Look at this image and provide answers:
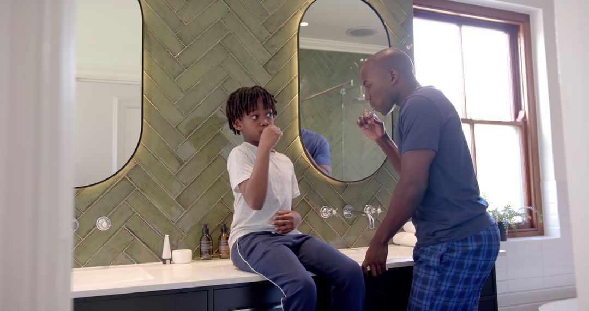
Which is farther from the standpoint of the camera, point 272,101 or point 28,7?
point 272,101

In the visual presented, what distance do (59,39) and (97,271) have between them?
176cm

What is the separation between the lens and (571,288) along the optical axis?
317 cm

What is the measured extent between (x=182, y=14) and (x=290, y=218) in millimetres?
1112

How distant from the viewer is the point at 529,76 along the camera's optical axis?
11.1 ft

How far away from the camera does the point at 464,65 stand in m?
3.31

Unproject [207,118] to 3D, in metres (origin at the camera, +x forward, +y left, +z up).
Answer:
(2.24, 0.41, 0.17)

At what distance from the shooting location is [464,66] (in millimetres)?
3305

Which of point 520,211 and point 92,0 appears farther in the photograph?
point 520,211

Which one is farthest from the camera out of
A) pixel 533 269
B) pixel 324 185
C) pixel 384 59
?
pixel 533 269

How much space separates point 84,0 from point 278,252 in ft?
4.57

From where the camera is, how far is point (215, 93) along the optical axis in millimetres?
2270

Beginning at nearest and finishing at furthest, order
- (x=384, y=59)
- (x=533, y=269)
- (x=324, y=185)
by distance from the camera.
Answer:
(x=384, y=59) → (x=324, y=185) → (x=533, y=269)

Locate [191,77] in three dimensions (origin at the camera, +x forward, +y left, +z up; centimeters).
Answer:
(223, 49, 37)

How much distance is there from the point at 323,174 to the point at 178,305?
1.15 meters

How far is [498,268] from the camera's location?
2953 millimetres

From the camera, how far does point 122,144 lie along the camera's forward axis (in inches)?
81.9

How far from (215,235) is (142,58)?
88cm

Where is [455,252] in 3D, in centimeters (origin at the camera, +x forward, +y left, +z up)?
(156, -53, -32)

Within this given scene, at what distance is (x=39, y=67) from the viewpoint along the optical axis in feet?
1.17

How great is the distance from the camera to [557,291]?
3.14 metres

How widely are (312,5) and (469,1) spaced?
4.33ft
